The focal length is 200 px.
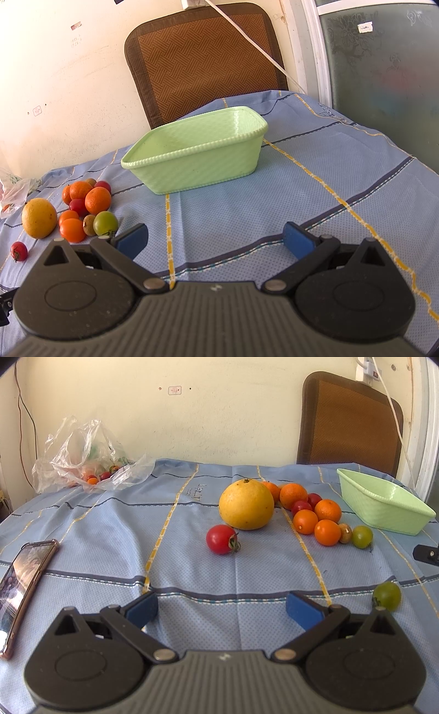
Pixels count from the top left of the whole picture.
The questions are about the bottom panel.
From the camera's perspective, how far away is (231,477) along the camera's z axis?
41.9cm

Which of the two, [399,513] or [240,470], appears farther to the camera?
[240,470]

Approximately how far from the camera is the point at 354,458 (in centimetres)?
46.2

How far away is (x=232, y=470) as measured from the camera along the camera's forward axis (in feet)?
1.528

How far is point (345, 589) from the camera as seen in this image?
0.521 ft

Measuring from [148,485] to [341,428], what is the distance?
1.647 feet

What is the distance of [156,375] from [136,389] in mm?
62

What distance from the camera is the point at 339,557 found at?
0.194m

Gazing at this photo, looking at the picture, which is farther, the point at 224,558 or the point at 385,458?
the point at 385,458

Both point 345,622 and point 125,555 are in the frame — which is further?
point 125,555

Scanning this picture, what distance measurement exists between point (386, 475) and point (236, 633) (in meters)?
0.677

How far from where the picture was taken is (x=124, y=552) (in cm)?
19.3

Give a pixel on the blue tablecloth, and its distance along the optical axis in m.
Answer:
(202,489), 0.347 m

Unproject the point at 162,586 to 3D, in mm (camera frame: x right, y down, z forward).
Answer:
(-51, 33, 161)

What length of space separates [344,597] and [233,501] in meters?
0.145

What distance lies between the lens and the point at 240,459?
505 millimetres

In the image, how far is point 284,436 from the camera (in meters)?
0.462

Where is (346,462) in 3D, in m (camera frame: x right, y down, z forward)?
(0.347, -0.237, 0.470)
